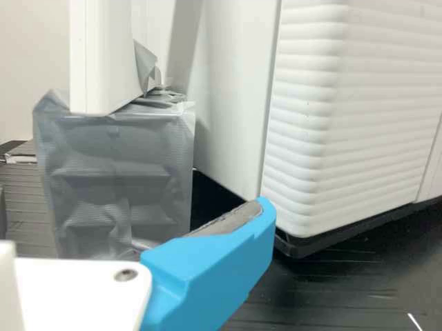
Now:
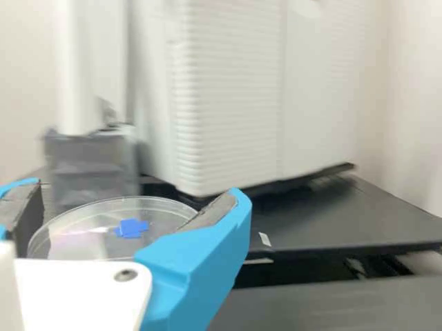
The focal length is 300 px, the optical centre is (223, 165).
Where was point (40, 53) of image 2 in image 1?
out of view
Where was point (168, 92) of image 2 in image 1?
[266, 40]
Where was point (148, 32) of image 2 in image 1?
out of view
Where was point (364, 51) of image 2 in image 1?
out of view
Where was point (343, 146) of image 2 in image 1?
out of view
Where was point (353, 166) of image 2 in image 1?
out of view
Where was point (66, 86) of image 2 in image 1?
[78, 14]
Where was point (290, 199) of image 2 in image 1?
[415, 230]
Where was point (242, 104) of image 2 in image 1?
[404, 75]
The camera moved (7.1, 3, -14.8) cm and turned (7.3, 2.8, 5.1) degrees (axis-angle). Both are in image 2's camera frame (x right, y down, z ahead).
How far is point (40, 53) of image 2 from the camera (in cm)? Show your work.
Same point in image 1: out of view, so can't triangulate
Depth ≈ 74.4 cm
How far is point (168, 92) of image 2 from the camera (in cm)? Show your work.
Same point in image 1: (266, 40)
Lens distortion: small
Without the rotation = (266, 40) rotated by (-7.3, -2.8, -5.1) degrees = (241, 81)
Parallax in x = 241 - 168 = 73 px
Pixels from centre = 241 - 223 = 18 px
Depth = (focal length × move right - pixels from centre × move ahead) / parallax = (300 × 7.1 - 18 × (-14.8)) / 73 = (2130 - (-266.4)) / 73 = 2396.4 / 73 = 32.8 cm
